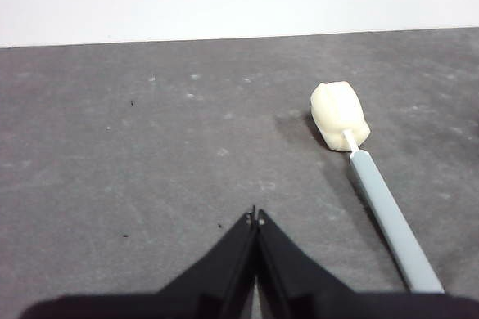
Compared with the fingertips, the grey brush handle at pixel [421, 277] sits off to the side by 11 centimetres to the right.
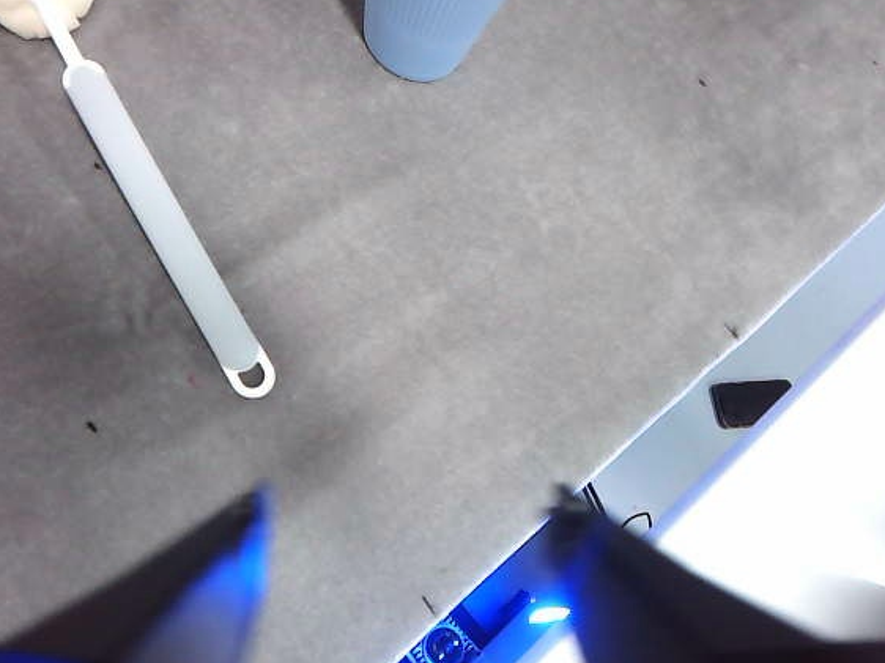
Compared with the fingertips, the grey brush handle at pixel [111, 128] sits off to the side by 13 centimetres to the left.
